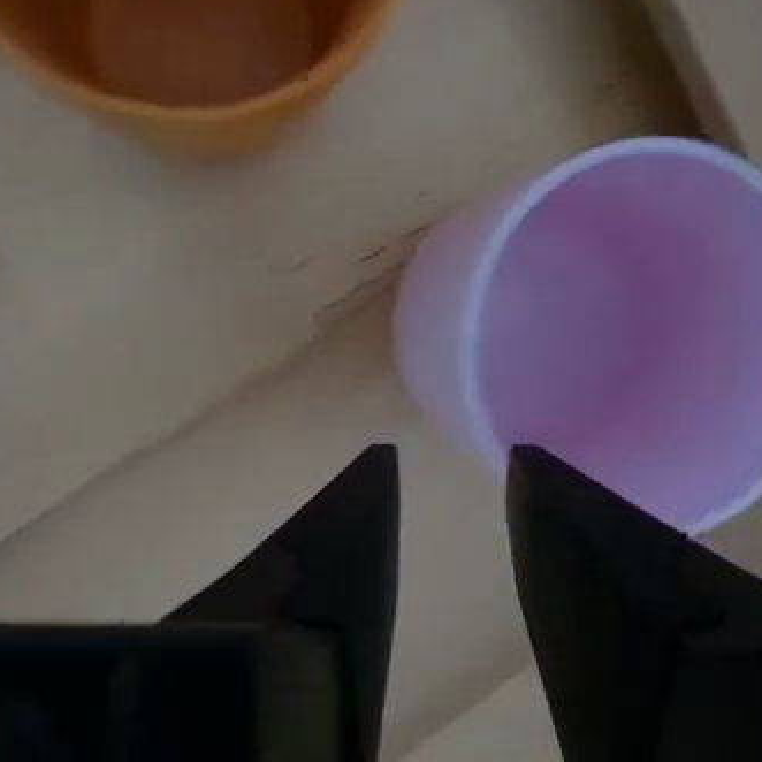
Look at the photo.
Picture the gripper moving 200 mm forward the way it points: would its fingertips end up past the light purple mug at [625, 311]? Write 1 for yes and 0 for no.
1
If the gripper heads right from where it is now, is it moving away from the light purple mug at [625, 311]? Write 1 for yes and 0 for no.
0
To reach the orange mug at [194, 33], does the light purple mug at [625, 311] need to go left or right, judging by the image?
Left.
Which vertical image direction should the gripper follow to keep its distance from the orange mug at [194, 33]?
Down.
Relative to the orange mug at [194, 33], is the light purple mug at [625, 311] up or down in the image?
Down.
